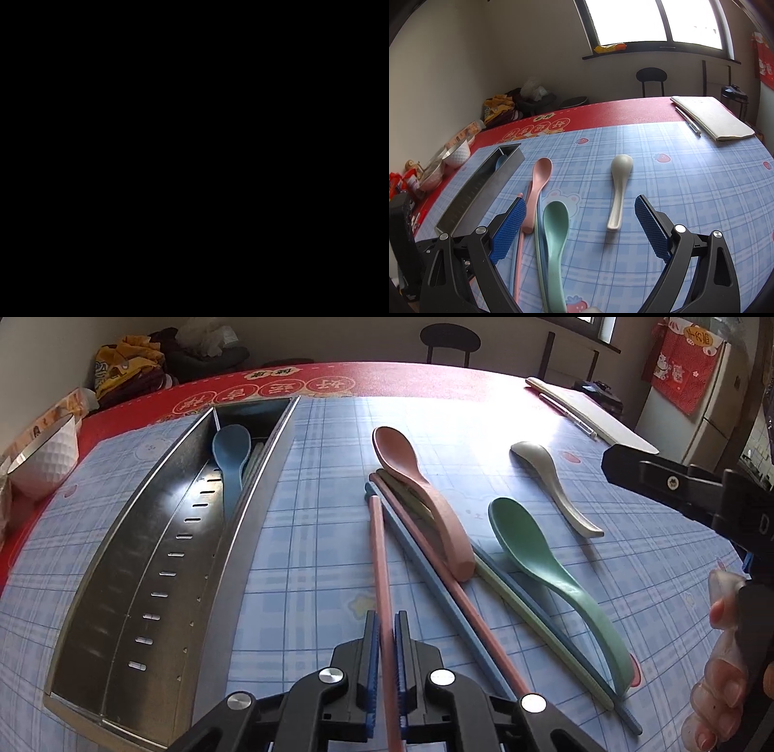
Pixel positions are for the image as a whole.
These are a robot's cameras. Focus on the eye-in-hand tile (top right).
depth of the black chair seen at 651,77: 89.3 cm
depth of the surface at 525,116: 106.6 cm
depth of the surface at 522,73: 115.0 cm
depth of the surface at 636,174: 22.0 cm
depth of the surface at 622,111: 41.3 cm
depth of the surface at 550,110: 127.7 cm
